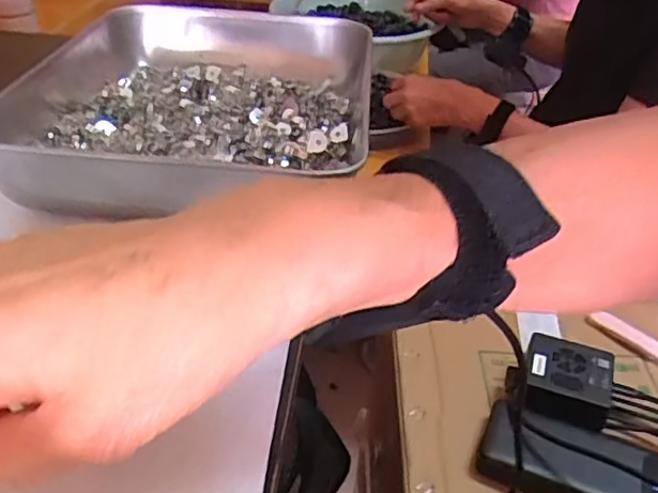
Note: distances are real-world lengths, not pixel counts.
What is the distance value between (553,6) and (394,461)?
141.1cm

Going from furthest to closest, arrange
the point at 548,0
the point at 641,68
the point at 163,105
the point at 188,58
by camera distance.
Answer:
the point at 548,0
the point at 641,68
the point at 188,58
the point at 163,105

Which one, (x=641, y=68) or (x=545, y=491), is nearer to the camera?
(x=545, y=491)

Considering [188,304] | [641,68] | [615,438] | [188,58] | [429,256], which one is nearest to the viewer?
[188,304]

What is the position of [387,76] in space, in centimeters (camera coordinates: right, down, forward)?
(10.1, -29.3, 110.8)

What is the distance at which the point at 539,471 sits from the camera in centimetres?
52.7

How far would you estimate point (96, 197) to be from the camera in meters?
0.314

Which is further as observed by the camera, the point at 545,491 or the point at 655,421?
the point at 655,421

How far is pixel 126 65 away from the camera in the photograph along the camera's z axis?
1.610 feet

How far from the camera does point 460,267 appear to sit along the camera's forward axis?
20.6 cm

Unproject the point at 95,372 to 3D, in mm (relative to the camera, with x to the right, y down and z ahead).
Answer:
(-60, 33, 164)

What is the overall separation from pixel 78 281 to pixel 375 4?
1.182 meters

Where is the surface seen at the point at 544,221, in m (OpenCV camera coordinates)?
(0.069, -0.008, 0.203)

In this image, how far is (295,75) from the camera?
0.510 metres

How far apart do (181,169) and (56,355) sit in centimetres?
14.5

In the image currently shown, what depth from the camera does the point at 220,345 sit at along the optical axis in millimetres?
174

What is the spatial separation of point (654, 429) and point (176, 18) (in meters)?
0.543

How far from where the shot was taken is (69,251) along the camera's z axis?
0.177 m

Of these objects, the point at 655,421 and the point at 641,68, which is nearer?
the point at 655,421

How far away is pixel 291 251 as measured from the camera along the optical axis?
18.1 cm

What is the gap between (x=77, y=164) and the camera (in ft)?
0.965

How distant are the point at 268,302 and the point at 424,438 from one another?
42.0cm

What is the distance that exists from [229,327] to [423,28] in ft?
3.477
